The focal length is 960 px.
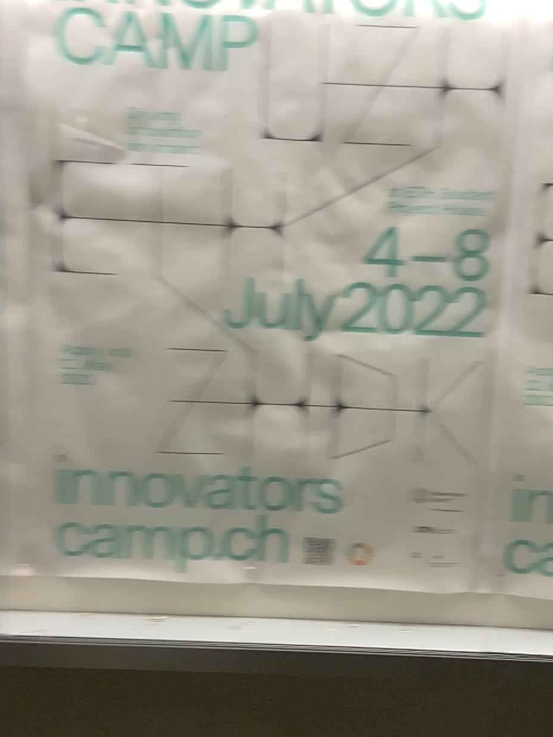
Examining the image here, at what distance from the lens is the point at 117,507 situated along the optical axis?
6.23ft

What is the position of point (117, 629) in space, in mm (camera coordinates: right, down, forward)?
(-305, 503, 1869)

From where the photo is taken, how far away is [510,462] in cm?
184

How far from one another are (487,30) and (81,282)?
0.88 metres

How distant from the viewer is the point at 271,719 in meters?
1.99

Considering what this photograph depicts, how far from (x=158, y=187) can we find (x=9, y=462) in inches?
23.9

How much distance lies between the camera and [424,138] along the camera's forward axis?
176cm

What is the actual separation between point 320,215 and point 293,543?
642 millimetres

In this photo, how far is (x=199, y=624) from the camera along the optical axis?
1899 mm

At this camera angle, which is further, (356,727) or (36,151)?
(356,727)

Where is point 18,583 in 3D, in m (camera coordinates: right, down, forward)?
(-0.51, 0.43, 1.94)

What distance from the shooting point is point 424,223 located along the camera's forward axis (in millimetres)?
1788

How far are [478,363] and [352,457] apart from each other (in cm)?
30

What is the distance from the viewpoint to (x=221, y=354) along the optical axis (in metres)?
1.84

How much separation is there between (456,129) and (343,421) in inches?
23.1

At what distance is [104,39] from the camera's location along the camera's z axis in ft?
5.79

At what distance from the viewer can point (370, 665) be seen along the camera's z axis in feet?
5.97

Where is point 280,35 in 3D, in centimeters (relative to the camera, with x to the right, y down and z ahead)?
(1, -60, 175)

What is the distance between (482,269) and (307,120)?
43 centimetres
